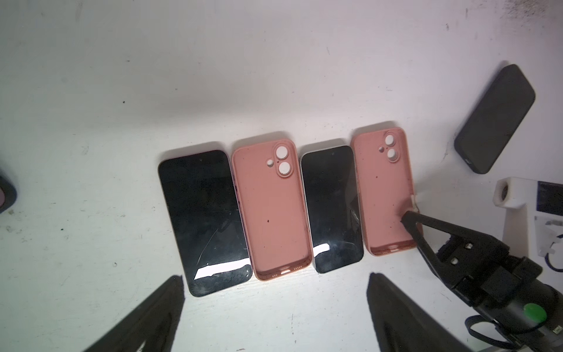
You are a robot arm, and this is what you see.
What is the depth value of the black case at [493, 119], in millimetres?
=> 298 millimetres
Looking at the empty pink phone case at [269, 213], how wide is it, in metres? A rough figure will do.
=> 0.08 metres
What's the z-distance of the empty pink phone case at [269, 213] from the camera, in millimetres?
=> 237 millimetres
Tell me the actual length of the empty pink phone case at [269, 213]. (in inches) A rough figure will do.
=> 6 inches
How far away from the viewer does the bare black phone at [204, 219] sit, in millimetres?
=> 218 millimetres
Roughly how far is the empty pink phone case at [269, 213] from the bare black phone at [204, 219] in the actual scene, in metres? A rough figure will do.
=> 0.07 metres
